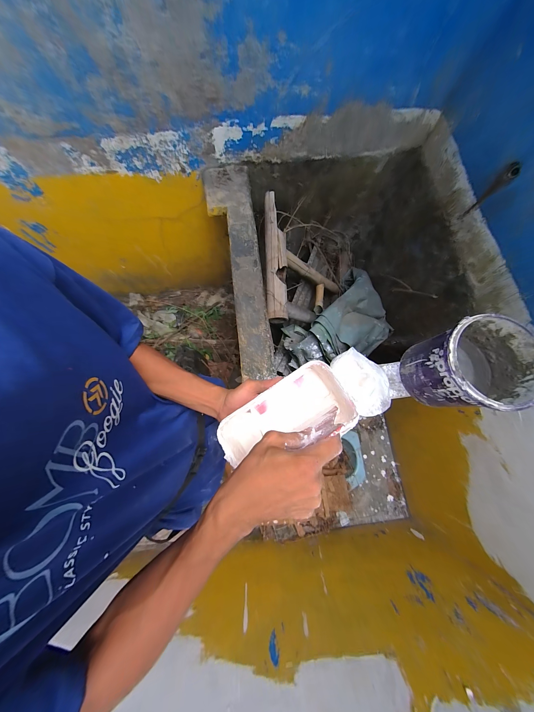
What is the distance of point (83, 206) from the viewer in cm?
89.6

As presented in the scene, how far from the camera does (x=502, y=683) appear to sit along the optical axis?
49.0 cm

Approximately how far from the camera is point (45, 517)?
0.177 meters

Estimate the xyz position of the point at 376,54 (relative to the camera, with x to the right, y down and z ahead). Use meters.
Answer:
(0.278, -0.767, 0.581)

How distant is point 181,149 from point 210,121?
12.2 centimetres

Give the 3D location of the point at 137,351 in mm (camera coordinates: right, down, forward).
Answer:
(-220, -8, 386)

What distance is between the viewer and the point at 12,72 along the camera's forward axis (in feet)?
1.729

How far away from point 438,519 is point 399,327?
82.3 cm

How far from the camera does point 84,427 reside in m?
0.230

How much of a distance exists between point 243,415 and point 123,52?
852mm

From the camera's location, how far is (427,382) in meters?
0.519

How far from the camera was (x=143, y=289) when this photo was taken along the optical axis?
4.654 ft

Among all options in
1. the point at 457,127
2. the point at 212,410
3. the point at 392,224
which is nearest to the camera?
the point at 212,410

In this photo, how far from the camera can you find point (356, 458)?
1212 millimetres

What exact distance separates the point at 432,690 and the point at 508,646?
24.3 cm

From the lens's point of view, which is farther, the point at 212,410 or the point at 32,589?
the point at 212,410

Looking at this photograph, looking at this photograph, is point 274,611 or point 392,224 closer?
point 274,611

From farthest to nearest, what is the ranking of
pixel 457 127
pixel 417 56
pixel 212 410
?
1. pixel 457 127
2. pixel 417 56
3. pixel 212 410

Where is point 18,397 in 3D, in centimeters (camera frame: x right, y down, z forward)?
(-18.7, 3.1, 17.1)

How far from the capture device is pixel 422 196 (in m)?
0.832

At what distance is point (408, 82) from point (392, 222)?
17.61 inches

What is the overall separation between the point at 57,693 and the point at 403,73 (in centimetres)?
125.0

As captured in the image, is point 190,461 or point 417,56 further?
point 417,56
